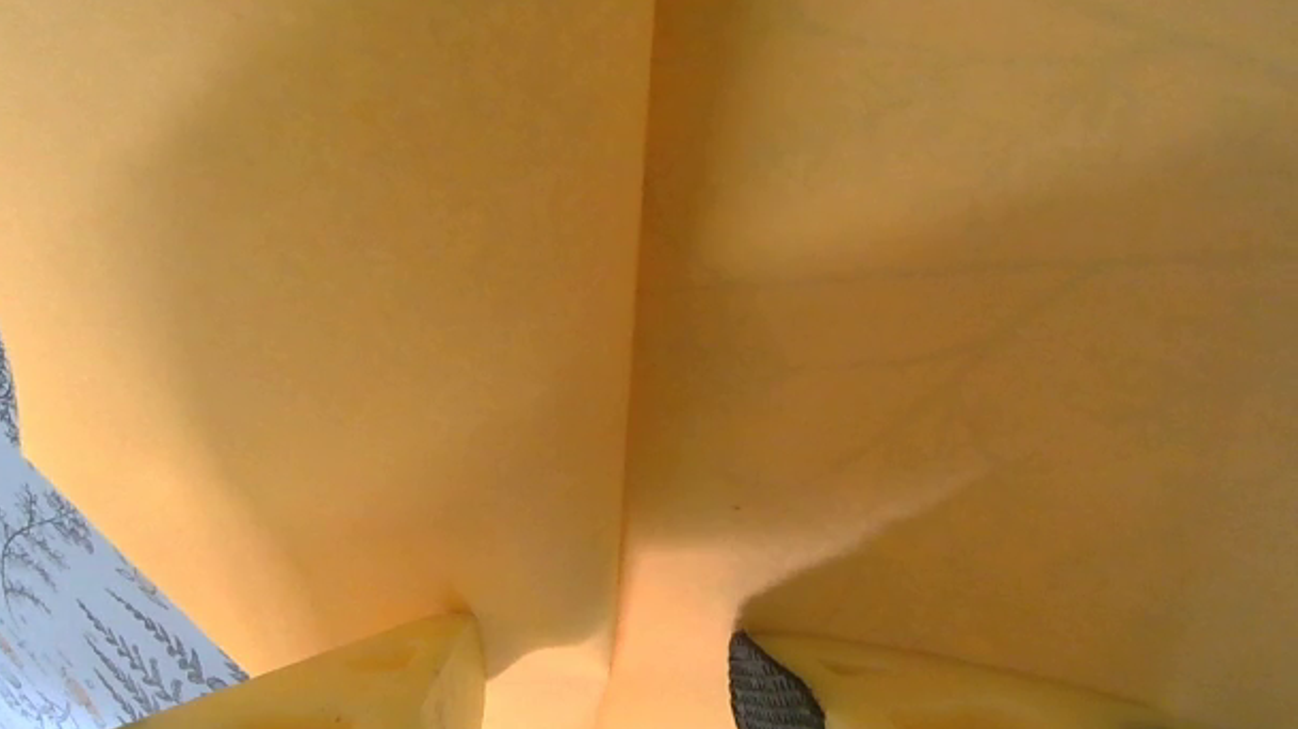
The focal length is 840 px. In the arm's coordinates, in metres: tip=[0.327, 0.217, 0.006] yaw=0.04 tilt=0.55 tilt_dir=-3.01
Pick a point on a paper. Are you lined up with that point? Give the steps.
Paper: at (363, 203)
Going straight down, the gripper lands at: (654, 617)
Error right in the image: about -0.026 m
Error up in the image: about 0.049 m
Image right, in the arm's axes = (cos(yaw), sin(yaw)) = (cos(0.04), sin(0.04)) = (0.999, 0.040)
Image up, in the arm's axes = (-sin(yaw), cos(yaw)) = (-0.040, 0.999)
Move = error right * image right + error up * image up = -0.026 * (0.999, 0.040) + 0.049 * (-0.040, 0.999) = (-0.028, 0.048) m
Target = tip + move = (0.327, 0.217) + (-0.028, 0.048) = (0.299, 0.265) m
Distance to move = sqrt((-0.028)^2 + 0.048^2) = 0.056 m
Lined up (within 0.02 m)? 0.056 >= 0.02, so no
